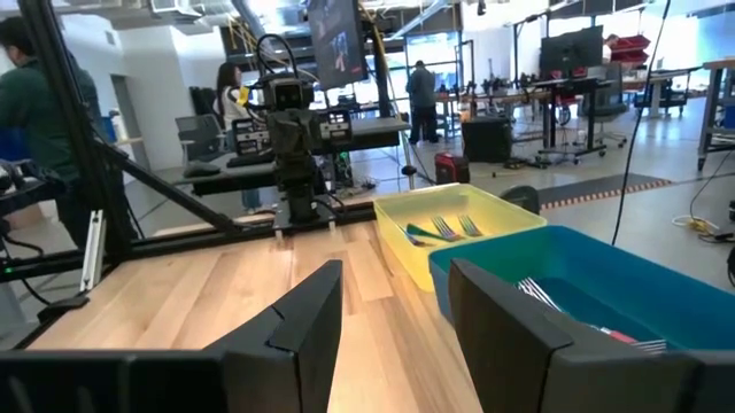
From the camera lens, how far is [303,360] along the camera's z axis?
62 millimetres

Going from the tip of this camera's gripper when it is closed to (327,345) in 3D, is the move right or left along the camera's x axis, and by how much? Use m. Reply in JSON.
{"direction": "left", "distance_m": 0.019}

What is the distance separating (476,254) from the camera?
0.448 metres

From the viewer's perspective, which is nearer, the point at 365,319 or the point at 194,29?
the point at 365,319

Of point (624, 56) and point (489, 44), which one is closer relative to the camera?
point (624, 56)

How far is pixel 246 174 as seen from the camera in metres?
1.159

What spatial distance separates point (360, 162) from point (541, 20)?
2.976 m

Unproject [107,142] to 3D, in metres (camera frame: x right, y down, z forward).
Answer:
(-0.466, -0.122, 0.670)

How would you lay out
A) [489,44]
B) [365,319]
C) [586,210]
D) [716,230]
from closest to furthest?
[365,319], [716,230], [586,210], [489,44]

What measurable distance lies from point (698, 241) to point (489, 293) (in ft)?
9.398

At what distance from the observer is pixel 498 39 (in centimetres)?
496.2

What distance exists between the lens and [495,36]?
496.3cm

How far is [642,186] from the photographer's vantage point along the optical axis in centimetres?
320.2

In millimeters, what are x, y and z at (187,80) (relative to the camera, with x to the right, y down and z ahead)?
(-2478, -1811, 5196)

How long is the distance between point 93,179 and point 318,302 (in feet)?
2.453

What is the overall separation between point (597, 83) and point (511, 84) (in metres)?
1.245

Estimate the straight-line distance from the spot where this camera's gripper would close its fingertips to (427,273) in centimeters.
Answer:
36.3

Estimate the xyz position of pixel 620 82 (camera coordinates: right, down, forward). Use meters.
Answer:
(2.744, -1.372, 3.955)

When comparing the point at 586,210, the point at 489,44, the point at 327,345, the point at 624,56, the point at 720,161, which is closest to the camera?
the point at 327,345

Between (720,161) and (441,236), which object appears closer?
(441,236)

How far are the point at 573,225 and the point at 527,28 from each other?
131.67 inches

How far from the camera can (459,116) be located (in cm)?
503.9

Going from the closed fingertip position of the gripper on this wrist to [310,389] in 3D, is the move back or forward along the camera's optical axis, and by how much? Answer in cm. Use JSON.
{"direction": "back", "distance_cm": 4.1}

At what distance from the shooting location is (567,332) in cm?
6.5

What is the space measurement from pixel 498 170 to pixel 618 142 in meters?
1.677

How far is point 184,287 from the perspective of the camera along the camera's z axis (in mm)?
574

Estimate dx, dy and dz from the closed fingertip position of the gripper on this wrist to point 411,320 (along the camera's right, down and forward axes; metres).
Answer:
(0.043, 0.107, 0.312)
